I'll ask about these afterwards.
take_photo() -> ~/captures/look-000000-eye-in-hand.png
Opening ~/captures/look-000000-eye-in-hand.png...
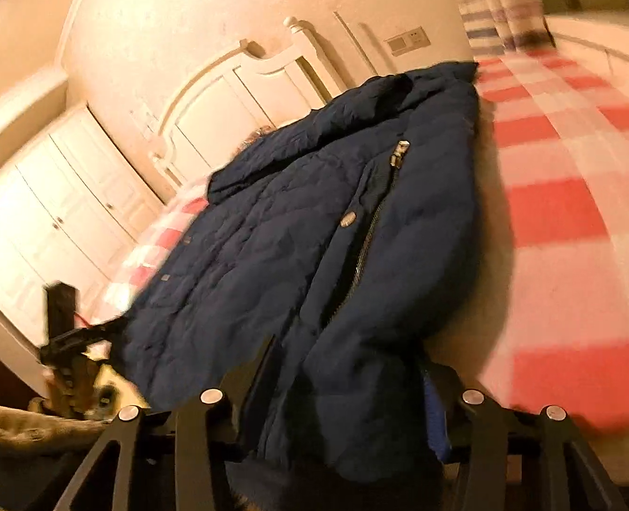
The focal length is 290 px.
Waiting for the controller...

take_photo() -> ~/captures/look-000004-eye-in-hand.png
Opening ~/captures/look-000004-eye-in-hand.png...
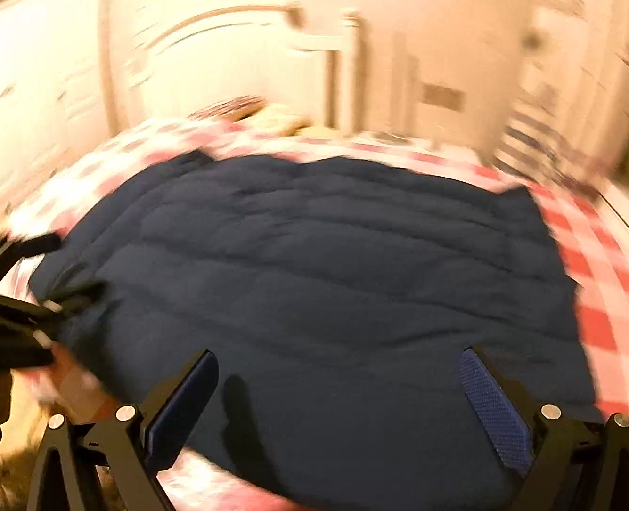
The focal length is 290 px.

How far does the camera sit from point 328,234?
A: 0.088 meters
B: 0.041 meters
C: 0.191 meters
C
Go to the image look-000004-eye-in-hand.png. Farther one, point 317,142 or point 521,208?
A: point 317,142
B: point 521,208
A
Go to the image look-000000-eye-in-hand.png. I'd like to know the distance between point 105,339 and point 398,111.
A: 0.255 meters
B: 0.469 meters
B
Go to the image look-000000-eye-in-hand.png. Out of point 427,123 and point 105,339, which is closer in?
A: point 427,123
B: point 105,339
A
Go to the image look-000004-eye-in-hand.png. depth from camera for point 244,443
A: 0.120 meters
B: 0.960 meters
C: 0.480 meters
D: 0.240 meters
A
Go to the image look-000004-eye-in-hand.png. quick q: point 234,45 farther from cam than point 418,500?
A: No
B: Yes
B
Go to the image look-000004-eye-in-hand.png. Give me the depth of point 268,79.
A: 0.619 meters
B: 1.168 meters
B
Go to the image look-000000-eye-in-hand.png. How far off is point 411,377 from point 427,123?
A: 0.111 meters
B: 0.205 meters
B
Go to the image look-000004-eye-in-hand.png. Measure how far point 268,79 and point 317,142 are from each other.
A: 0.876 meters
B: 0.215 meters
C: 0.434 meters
A
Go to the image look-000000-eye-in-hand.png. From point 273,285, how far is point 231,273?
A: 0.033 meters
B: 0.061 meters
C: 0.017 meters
B
